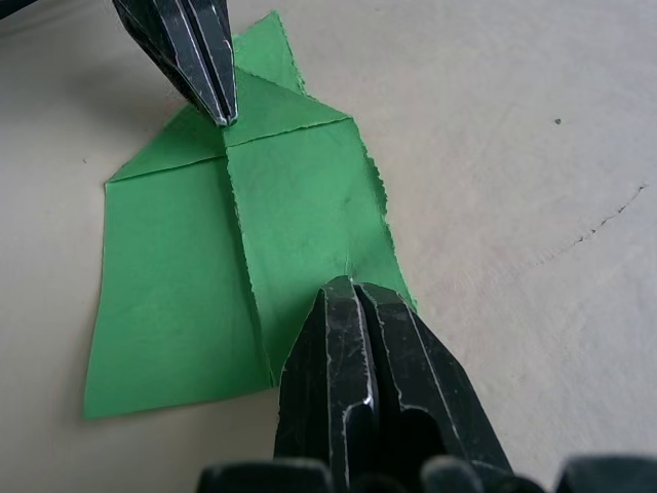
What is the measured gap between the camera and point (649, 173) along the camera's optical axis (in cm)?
11.9

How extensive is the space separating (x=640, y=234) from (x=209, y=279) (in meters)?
0.12

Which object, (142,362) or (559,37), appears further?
(559,37)

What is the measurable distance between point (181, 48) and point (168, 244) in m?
0.06

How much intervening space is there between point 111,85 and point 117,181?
48 mm

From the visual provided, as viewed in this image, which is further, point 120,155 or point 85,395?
point 120,155

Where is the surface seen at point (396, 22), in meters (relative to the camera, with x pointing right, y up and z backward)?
(0.028, 0.090, -0.161)

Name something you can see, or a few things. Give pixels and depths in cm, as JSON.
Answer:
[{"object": "paper", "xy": [297, 194], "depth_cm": 12.2}]

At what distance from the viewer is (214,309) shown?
0.11m

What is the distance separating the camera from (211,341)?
105 millimetres

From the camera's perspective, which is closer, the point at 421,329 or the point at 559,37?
the point at 421,329

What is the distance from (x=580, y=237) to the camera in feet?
0.36

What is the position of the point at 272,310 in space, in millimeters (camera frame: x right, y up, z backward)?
(-15, -17, -107)

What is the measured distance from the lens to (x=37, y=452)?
0.10 metres

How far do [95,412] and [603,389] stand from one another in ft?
0.40

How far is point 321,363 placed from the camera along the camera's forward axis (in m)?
0.06

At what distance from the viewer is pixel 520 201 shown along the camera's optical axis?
0.12m

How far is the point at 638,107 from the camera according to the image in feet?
0.43
